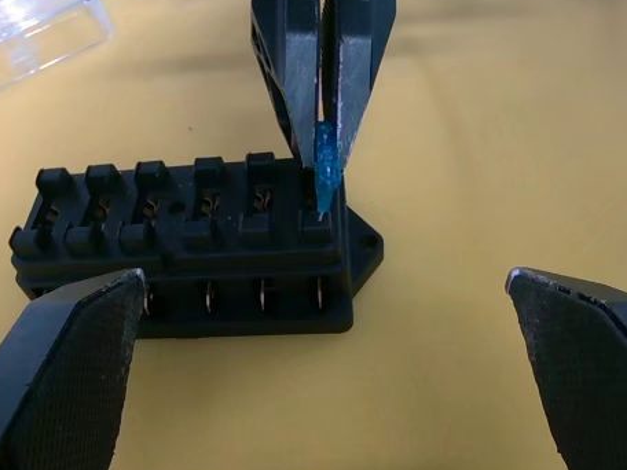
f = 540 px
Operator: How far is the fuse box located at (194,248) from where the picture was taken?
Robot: approximately 13.4cm
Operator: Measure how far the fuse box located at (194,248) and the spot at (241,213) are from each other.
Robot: approximately 1.5cm
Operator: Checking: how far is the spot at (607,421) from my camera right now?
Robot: approximately 7.6cm
